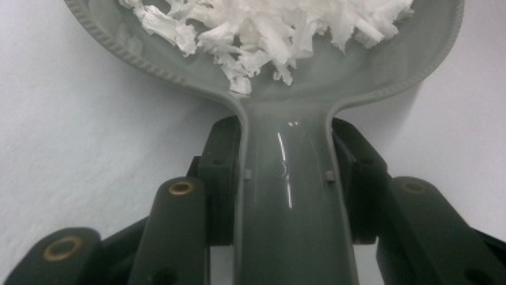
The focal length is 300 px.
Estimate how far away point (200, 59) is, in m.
0.12
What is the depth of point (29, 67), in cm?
12.3
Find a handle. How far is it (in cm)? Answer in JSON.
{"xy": [293, 242], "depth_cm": 7.1}
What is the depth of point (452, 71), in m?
0.16
